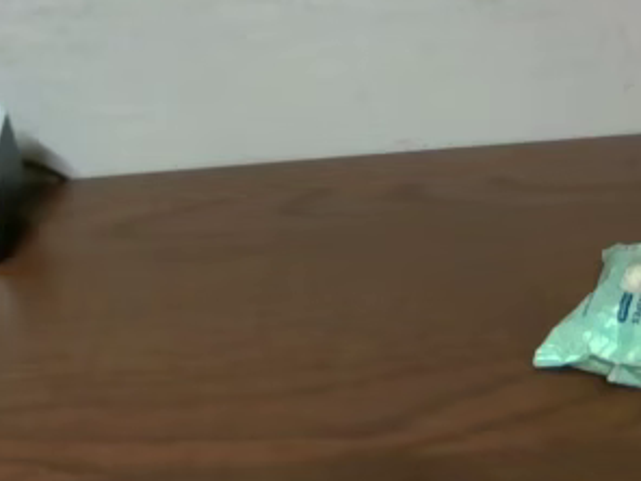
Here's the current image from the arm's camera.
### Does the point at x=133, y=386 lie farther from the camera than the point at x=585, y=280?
No

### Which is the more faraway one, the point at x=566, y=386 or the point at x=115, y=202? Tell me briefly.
Looks like the point at x=115, y=202.

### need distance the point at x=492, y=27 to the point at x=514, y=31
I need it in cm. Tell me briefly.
It comes to 1.9 cm.

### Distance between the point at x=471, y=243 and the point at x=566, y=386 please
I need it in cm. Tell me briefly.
roughly 14.9 cm

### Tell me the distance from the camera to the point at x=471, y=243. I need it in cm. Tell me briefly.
Maybe 48.2 cm.

